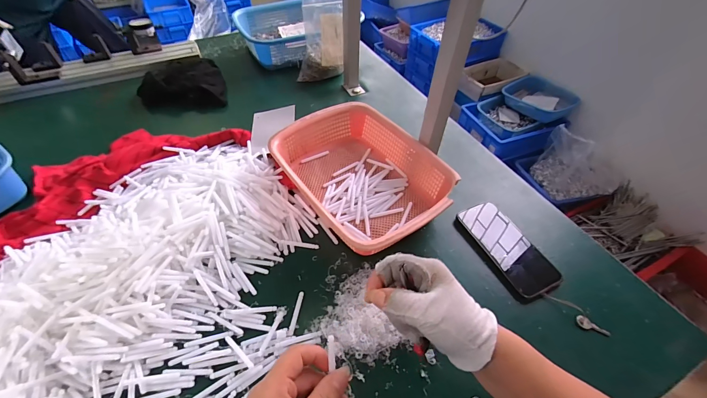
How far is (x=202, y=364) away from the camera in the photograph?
37.6 centimetres

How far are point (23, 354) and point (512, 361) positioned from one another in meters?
0.519

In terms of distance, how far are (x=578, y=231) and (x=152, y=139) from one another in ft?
2.643

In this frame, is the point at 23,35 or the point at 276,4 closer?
the point at 276,4

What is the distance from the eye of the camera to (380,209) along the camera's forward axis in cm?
52.3

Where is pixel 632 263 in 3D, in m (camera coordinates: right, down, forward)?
(0.967, 0.222, 1.070)

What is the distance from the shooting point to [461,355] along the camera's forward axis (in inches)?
10.81

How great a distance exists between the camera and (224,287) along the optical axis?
0.435 metres

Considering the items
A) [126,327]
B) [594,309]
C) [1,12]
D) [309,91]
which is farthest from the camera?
[1,12]

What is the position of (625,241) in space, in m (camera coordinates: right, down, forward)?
(0.985, 0.155, 1.117)

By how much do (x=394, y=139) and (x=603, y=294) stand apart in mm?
393

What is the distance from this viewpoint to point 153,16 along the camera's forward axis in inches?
83.75

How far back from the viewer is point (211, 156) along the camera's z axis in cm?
58.3

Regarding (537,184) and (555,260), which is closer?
(555,260)

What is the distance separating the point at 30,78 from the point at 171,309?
0.725m

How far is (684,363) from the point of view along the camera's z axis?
1.223ft

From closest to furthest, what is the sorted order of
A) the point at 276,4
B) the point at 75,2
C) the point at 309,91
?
the point at 309,91 → the point at 276,4 → the point at 75,2

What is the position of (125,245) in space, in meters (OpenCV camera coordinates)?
(-0.309, 0.062, 0.418)

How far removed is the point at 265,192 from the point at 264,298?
0.583 ft

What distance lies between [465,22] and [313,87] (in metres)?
0.472

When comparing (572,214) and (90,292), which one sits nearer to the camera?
(90,292)

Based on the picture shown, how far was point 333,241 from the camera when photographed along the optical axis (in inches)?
19.39

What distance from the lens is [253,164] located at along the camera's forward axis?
55.9 cm
